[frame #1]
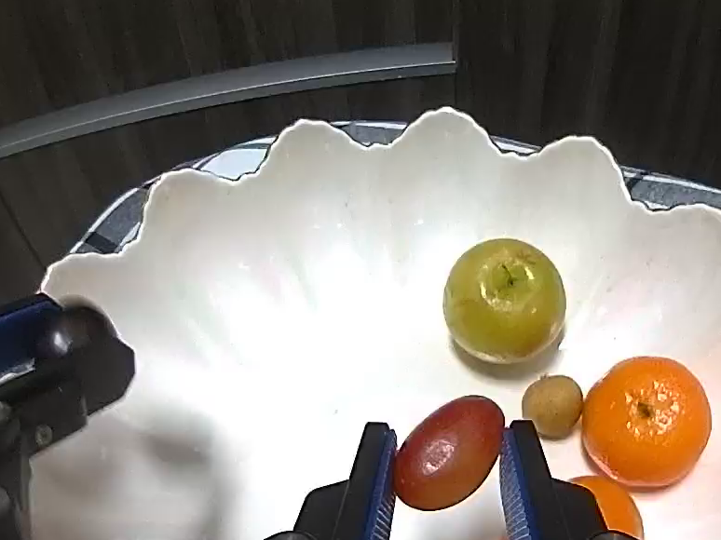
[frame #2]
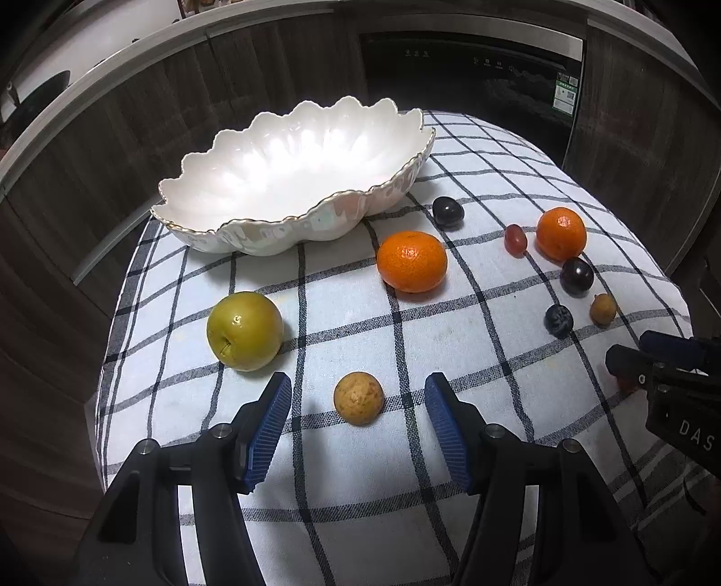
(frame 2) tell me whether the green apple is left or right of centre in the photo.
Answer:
left
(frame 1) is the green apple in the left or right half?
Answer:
right
